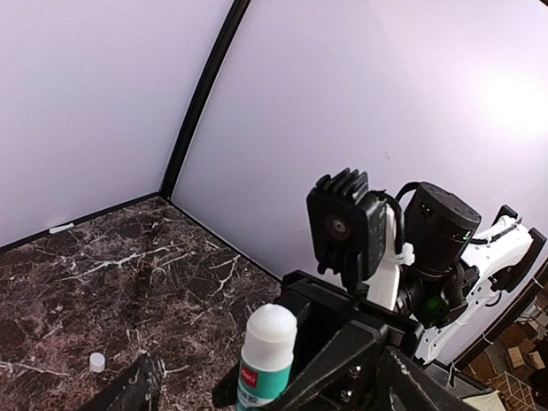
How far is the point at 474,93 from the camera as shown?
0.536 metres

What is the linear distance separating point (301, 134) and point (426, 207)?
54.3cm

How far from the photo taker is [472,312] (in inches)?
16.38

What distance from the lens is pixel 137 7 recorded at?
0.454 meters

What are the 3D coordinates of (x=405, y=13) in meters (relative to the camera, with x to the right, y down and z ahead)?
(0.299, -0.431, 0.549)

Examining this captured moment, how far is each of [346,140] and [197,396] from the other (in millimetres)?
599

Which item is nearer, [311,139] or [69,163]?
[69,163]

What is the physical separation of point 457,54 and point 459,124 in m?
0.158

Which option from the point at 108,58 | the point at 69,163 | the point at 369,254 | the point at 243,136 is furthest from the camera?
the point at 243,136

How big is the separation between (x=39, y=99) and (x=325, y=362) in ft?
1.825

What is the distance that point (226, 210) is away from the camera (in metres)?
0.853

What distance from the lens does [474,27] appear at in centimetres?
49.2

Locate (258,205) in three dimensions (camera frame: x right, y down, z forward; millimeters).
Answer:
(-42, 1, 808)

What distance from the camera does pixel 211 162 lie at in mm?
837

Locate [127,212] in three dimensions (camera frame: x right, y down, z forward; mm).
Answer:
(-369, 16, 704)

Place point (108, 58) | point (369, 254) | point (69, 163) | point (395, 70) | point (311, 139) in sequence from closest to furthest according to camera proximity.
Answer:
point (369, 254) < point (108, 58) < point (69, 163) < point (395, 70) < point (311, 139)

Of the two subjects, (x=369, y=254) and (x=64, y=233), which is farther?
(x=64, y=233)

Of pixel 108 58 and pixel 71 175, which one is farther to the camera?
pixel 71 175

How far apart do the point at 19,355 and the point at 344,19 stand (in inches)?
35.35

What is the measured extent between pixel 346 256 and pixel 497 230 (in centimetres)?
34.6

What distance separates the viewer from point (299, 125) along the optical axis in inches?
28.10

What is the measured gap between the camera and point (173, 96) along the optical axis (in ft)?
2.335

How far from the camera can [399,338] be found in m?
0.153
